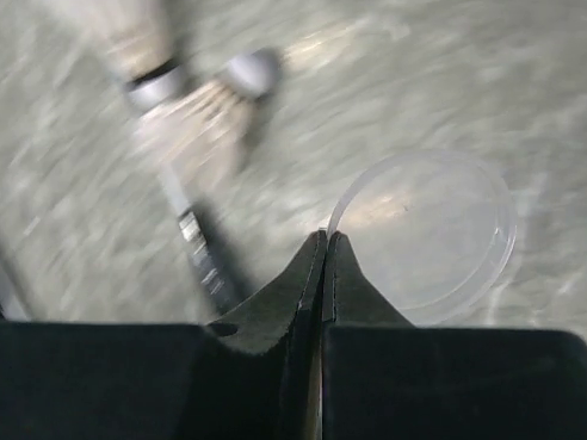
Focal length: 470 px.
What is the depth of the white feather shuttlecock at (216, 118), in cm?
27.9
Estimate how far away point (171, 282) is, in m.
0.352
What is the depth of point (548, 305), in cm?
27.7
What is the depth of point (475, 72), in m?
0.247
